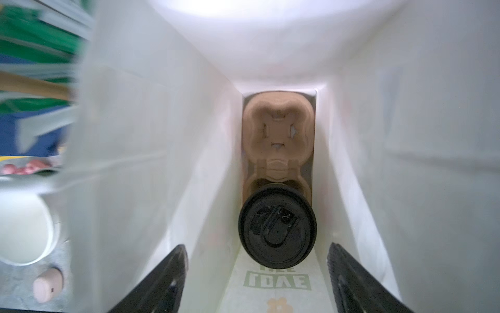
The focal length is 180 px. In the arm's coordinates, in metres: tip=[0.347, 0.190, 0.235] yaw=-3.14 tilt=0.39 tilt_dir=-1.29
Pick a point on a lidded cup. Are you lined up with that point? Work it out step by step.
Lidded cup: pixel (277, 225)
Going straight down, the gripper lands at: (265, 196)
Error right in the picture ≈ 0.013 m
Error up in the picture ≈ -0.026 m
Picture right, in the arm's axes = (cos(yaw), sin(yaw)) = (cos(-3.14), sin(-3.14)) = (-1.000, -0.002)
Picture up, in the arm's axes = (-sin(yaw), cos(yaw)) = (0.002, -1.000)
Move = error right × picture right + error up × picture up = 0.013 × (-1.000, -0.002) + (-0.026) × (0.002, -1.000) = (-0.013, 0.026) m
New position = tip + move = (0.347, 0.190) + (-0.013, 0.026) = (0.334, 0.216) m
Length of the move = √((-0.013)² + 0.026²) = 0.029 m
Lined up (within 0.02 m)? 0.029 ≥ 0.02, so no
